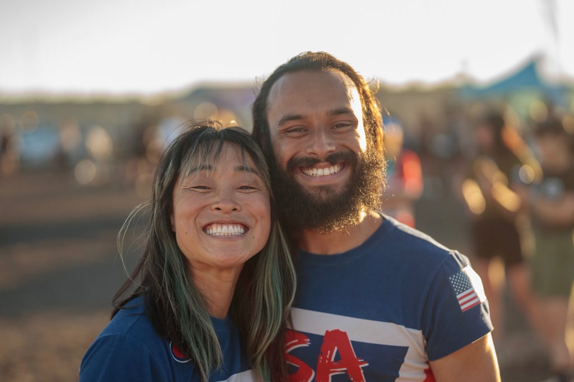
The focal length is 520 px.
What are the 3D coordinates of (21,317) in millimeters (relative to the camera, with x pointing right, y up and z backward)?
(-3086, -1476, -6039)

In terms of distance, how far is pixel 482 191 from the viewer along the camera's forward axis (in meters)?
5.03

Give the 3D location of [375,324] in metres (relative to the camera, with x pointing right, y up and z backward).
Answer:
(0.33, -0.50, -1.96)

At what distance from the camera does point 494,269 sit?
5.03 m

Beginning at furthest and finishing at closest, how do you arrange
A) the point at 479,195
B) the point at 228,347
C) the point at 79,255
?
the point at 79,255 → the point at 479,195 → the point at 228,347

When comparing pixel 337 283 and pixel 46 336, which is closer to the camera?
pixel 337 283

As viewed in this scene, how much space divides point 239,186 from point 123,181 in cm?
1916

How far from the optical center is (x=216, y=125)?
2.26 metres

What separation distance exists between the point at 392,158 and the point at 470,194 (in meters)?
0.90

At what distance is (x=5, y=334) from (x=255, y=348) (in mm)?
4606

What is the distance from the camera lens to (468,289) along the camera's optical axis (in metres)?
1.93

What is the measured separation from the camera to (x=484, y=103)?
61.7 feet

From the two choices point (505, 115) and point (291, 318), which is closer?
point (291, 318)

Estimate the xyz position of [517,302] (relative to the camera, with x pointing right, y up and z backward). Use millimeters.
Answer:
(2762, -1342, -6234)

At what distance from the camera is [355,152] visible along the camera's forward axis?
2.20 meters

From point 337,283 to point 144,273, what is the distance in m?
0.79

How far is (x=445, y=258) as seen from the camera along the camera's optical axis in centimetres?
199

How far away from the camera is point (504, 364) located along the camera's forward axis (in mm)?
4539

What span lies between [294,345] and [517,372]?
10.2 feet

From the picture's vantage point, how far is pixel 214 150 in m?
2.08

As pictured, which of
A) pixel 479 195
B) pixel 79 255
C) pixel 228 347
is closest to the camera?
pixel 228 347

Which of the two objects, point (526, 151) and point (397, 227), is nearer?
point (397, 227)

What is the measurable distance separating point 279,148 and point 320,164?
0.20 metres
